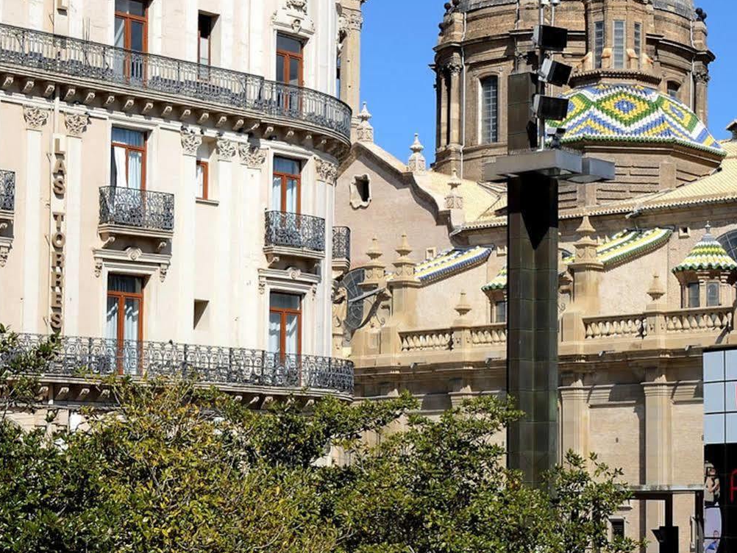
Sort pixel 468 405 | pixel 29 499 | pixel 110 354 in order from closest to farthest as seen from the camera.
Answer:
pixel 29 499 → pixel 468 405 → pixel 110 354

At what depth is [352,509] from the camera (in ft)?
101

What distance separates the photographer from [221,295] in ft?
141

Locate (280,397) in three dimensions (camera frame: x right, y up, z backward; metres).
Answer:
(-1.83, -2.52, -42.76)

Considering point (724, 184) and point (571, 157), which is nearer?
point (571, 157)

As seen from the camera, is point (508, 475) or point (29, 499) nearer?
point (29, 499)

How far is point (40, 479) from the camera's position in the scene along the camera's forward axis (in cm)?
2639

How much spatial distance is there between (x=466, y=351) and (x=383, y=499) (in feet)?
139

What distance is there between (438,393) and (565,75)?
40514mm

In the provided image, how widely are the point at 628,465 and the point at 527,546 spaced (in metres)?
36.1

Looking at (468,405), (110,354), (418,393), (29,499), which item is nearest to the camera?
(29,499)

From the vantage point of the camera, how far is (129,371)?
41.1 metres

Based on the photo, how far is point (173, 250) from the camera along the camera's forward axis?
42197 millimetres

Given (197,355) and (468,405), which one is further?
(197,355)

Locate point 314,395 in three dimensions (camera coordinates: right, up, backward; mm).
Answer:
(-1146, -2543, -43633)

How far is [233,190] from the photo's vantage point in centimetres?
4318

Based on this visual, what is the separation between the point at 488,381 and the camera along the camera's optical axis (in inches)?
2832

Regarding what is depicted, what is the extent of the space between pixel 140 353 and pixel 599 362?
2919 centimetres

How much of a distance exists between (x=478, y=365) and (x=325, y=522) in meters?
40.9

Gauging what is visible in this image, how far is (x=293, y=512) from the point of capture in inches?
1160

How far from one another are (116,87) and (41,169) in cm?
237

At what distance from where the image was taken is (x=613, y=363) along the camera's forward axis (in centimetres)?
6749

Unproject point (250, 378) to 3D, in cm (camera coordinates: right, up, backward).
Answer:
(-245, -212, -4280)
